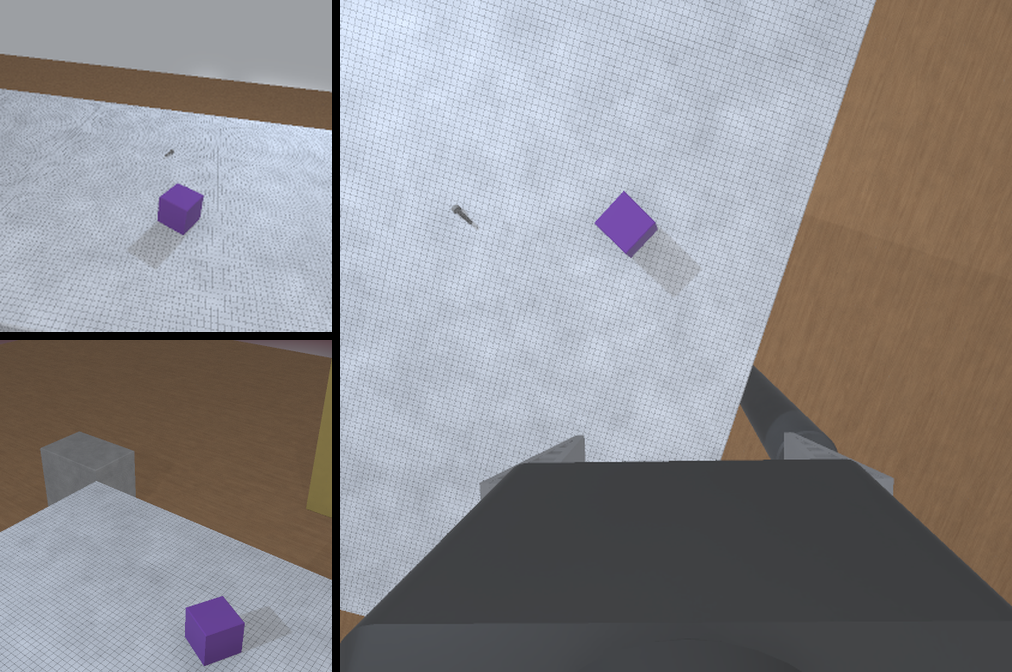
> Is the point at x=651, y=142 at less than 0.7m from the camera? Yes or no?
Yes.
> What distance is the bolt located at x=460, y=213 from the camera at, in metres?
0.48
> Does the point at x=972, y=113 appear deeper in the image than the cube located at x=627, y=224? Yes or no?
Yes.
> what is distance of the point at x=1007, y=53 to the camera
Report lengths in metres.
1.26
